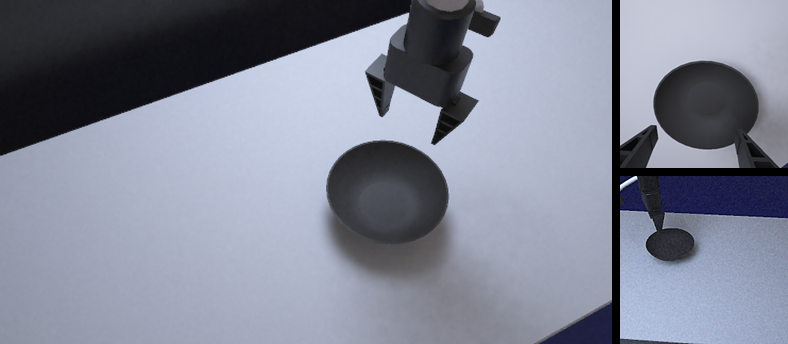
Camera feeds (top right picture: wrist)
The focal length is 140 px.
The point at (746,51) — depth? 249 mm.
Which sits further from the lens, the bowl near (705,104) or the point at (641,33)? The bowl near (705,104).
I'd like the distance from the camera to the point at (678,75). 247 mm.
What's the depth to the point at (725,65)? 212 mm.
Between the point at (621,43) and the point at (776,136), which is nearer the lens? The point at (621,43).
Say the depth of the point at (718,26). 237 mm.
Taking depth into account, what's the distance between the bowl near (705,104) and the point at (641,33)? 177 mm.
